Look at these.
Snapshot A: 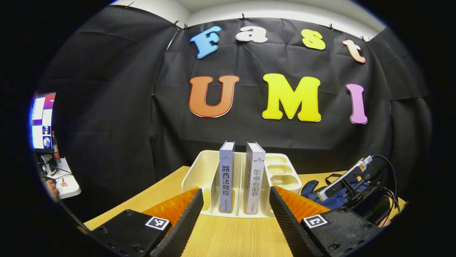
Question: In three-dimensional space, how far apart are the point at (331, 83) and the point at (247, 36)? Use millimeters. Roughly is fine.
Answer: 682 mm.

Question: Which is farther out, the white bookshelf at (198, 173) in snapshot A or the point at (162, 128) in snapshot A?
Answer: The point at (162, 128) in snapshot A.

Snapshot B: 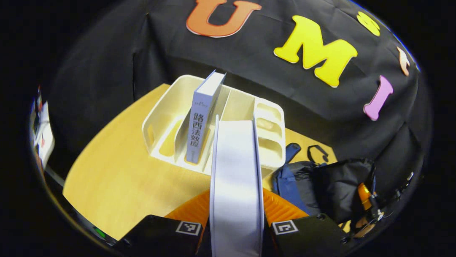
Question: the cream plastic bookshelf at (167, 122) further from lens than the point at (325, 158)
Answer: No.

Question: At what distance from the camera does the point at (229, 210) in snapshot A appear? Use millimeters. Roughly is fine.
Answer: 349 mm.

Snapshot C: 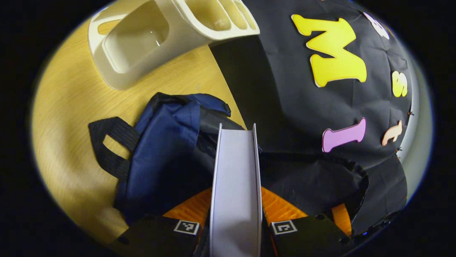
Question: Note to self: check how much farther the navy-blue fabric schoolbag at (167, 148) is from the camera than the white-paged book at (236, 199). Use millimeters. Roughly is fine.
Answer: 64 mm.

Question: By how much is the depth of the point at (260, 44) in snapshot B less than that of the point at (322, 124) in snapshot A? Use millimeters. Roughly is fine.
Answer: 152 mm.

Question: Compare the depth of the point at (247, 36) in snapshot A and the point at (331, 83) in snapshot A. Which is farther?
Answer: The point at (247, 36) in snapshot A.

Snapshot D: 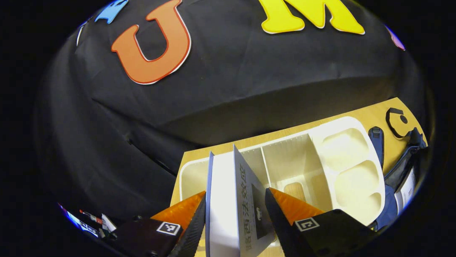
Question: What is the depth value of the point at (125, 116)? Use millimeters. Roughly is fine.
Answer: 455 mm.

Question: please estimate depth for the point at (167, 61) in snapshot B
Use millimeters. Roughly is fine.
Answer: 574 mm.

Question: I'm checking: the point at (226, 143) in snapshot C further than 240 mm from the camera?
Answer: No.

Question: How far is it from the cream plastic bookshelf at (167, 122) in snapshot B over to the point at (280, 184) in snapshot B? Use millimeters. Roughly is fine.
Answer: 430 mm.

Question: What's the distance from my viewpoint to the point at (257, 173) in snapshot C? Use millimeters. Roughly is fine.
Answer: 108 mm.

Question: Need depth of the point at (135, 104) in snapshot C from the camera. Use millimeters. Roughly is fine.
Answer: 145 mm.

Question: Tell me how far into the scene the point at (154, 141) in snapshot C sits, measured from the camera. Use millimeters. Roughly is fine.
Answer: 138 mm.

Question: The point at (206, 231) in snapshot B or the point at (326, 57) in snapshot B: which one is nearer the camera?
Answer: The point at (206, 231) in snapshot B.

